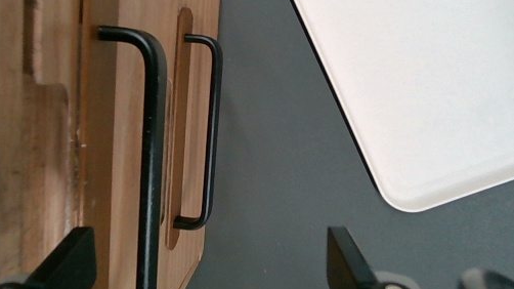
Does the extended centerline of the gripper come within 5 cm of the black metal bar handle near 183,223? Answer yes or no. No
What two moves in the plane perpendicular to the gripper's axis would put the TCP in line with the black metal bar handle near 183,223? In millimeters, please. Shift 33 mm to the left and 78 mm down.
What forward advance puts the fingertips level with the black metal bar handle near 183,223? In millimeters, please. Estimated 177 mm.
